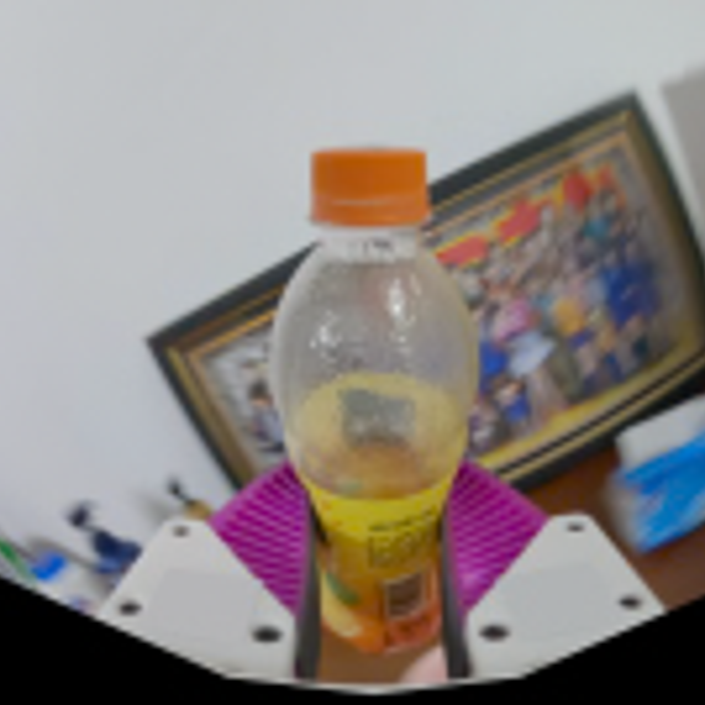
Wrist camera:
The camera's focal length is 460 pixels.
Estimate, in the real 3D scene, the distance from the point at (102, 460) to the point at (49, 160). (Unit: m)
0.453 metres
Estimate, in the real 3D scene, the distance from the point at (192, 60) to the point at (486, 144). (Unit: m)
0.364 metres
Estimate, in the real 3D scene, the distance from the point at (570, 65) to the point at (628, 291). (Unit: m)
0.271 metres
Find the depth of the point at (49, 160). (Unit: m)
0.491 metres
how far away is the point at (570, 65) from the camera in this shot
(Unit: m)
0.409 metres
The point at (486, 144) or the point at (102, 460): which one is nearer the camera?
The point at (486, 144)
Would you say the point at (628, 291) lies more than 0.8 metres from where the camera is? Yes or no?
No
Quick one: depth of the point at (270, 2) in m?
0.413 metres
